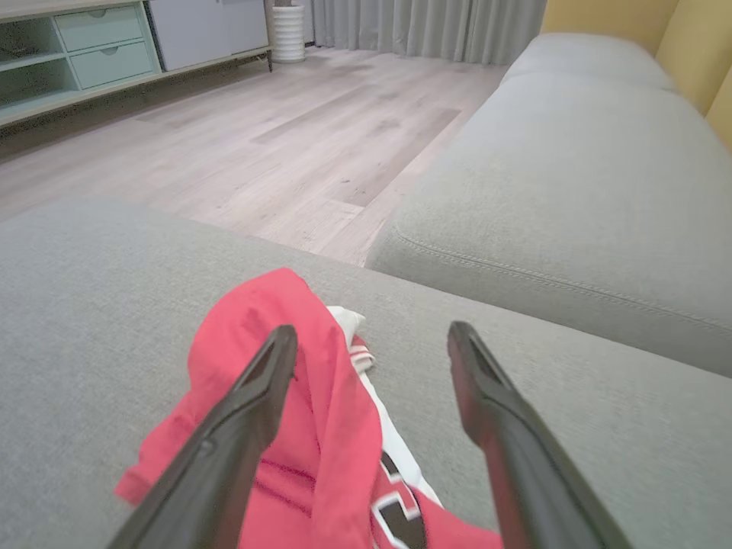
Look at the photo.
How far into the scene is the garment at (244, 342), counting from the camera?
Answer: approx. 0.209 metres
How far away does the low cabinet at (30, 61) sit from the point where this was shot?
Answer: approx. 1.540 metres
What distance separates the spot at pixel (516, 316) from the camera?
Answer: approx. 0.338 metres
Roughly how far is the low cabinet at (30, 61) from the garment at (244, 342) in the actual scene?
Answer: approx. 2.081 metres
closer to camera: the spot at pixel (329, 431) or the spot at pixel (332, 44)?
Answer: the spot at pixel (329, 431)
Tell me if the spot at pixel (114, 451) is beyond 0.3 metres from the camera. (yes/no)
Answer: no
How far off is the spot at pixel (412, 51) from whoever took this picture?
Answer: approx. 3.399 metres
